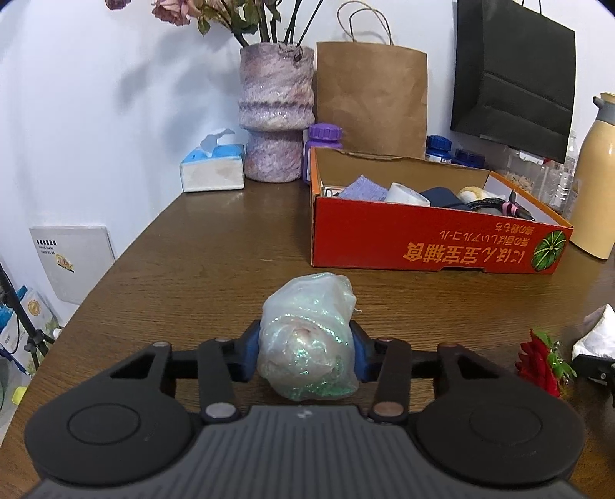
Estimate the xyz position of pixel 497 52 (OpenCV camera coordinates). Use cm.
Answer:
(34.3, -36.6, 32.6)

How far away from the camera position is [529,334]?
19.2 cm

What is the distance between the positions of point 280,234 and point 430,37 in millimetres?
509

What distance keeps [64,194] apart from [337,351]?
0.89 meters

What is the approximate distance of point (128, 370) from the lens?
74 millimetres

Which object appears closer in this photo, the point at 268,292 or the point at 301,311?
the point at 301,311

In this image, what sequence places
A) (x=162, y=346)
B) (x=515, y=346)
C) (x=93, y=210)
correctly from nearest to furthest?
(x=162, y=346), (x=515, y=346), (x=93, y=210)

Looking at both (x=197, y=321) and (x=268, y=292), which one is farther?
(x=268, y=292)

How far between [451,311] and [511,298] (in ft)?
0.28

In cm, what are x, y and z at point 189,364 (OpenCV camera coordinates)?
(-4.1, 3.9, 9.1)

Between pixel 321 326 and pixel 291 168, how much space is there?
15.61 inches

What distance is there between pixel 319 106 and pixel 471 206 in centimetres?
31.2

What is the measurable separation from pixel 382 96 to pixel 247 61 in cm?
23.1

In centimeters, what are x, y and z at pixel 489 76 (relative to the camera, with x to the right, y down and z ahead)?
(32.2, -31.5, 35.3)

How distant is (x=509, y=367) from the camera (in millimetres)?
165

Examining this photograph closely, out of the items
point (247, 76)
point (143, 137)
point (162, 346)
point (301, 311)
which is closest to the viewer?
point (162, 346)

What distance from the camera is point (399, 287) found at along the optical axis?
0.817 ft

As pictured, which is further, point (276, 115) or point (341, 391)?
point (276, 115)

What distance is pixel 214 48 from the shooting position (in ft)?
1.45

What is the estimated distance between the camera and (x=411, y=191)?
33.0cm

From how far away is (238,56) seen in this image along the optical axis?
0.45 m

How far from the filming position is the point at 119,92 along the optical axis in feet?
1.55

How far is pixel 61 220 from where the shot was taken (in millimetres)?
643
